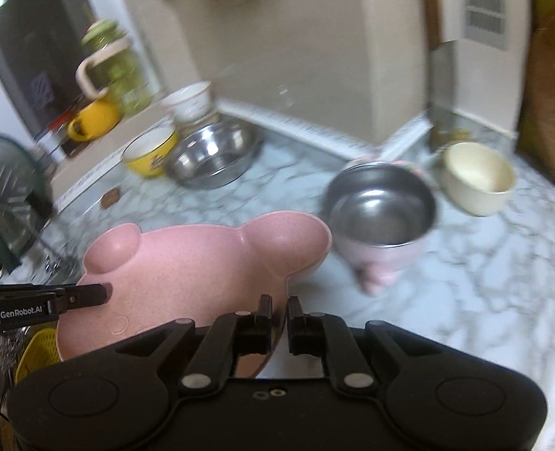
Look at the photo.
Quick one: depth of point (405,134) (cm)? Answer: 35.3
Distance of point (137,191) from the lens (cm)? Answer: 52.4
Depth to point (78,194), please. I need it in cm. Answer: 50.3
distance camera point (467,107)
I need it in cm. Answer: 37.1
What is the distance between the camera and point (386,222) (cm)? Answer: 31.2
What distance is point (333,121) from the camera at (cm)? Answer: 35.8
What's the camera's distance to point (280,2) (cm)? Answer: 26.3
Let me check the distance from point (467,107) to point (78,194). I need it in cm. Answer: 80.9
